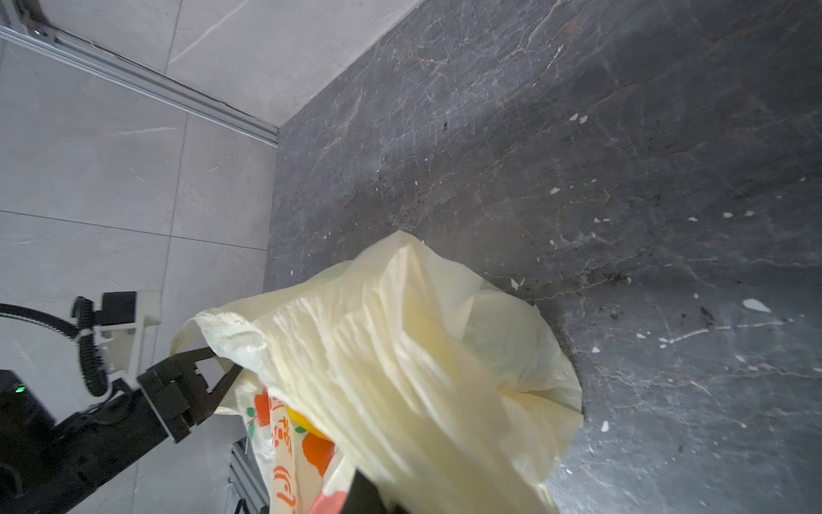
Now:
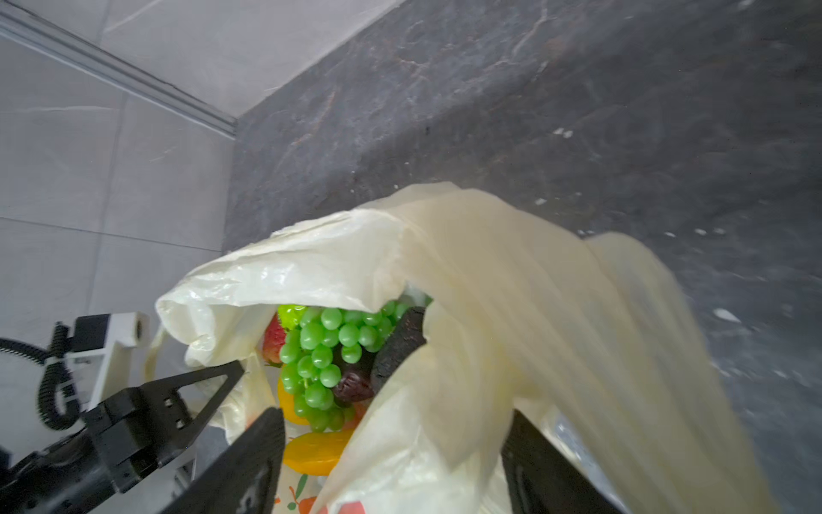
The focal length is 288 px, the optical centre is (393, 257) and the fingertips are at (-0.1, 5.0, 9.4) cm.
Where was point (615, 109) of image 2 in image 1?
[634, 89]
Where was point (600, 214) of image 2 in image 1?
[617, 201]
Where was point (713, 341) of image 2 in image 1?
[740, 333]
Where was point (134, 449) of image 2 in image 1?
[185, 406]
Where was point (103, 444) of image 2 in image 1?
[158, 401]
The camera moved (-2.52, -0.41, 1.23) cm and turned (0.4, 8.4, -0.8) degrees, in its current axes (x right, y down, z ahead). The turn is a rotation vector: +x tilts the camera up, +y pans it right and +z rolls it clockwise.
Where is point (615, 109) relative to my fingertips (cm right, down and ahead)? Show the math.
In image 1: (634, 89)
Lens distortion: small
With the camera's turn undone = (634, 89) rotated by (-0.4, -8.4, 0.8) degrees = (571, 111)
Parallax in x = 571 - 615 = -44 px
Pixels from centre = 571 - 393 = 178 px
Depth = (focal length * move right - pixels from centre * move ahead) / parallax = (288 * (-2.52) - 178 * 1.23) / (-44) = (-725.76 - 218.94) / (-44) = -944.7 / (-44) = 21.5 cm
Right of the camera: about 16.7 cm
Down from the camera: about -10.4 cm
From the fingertips = (right, down, depth) - fingertips = (16.7, -10.4, 21.5) - (-0.1, 5.0, 9.4) = (16.8, -15.4, 12.1) cm
Between the fingers? no
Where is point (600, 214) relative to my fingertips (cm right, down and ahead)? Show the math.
In image 1: (617, 201)
Lens distortion: small
With the camera's turn undone = (617, 201) rotated by (-0.4, -8.4, 0.8) degrees = (556, 211)
Parallax in x = 556 - 600 = -44 px
Pixels from centre = 556 - 393 = 163 px
Depth = (focal length * move right - pixels from centre * move ahead) / parallax = (288 * (-2.52) - 163 * 1.23) / (-44) = (-725.76 - 200.49) / (-44) = -926.25 / (-44) = 21.1 cm
Right of the camera: about 15.3 cm
Down from the camera: about -2.9 cm
From the fingertips = (right, down, depth) - fingertips = (15.3, -2.9, 21.1) - (-0.1, 5.0, 9.4) = (15.4, -7.9, 11.7) cm
Between the fingers? no
